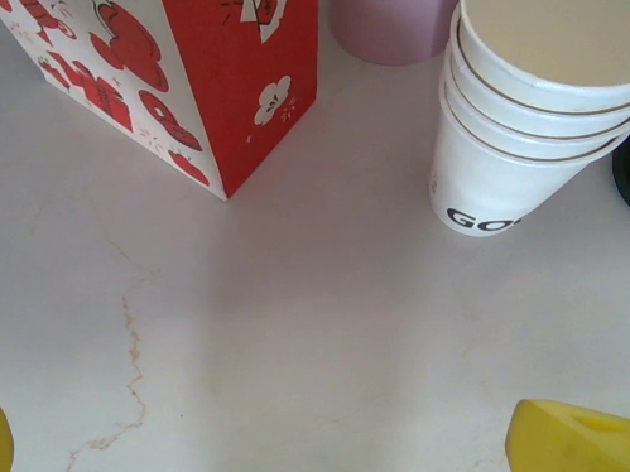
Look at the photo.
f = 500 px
Query: relative position of the bag at column 186, row 53 wrt fingertips in gripper coords
Use a full sentence.
Result: Your fingertips get to the bag at column 186, row 53 if you move the hand 0.032 meters left, 0.052 meters up and 0.176 meters forward.
Query: Please estimate how far the lidless cups at column 539, row 105 lies ahead of the gripper tips along its pointing axis. Use a full sentence.
Result: For the fingertips to be even with the lidless cups at column 539, row 105, the arm must advance 0.122 meters.
Query: Gripper-to-lidless cups at column 539, row 105 alignment offset, please. Use a full sentence.
Result: The alignment correction needed for the lidless cups at column 539, row 105 in the end effector's frame is 0.108 meters right and 0.038 meters up.
